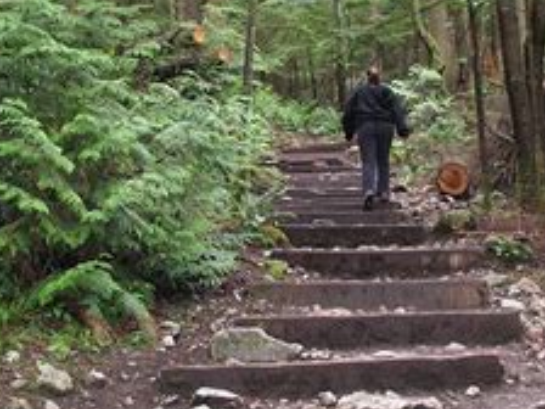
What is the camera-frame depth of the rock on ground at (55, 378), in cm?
591.0
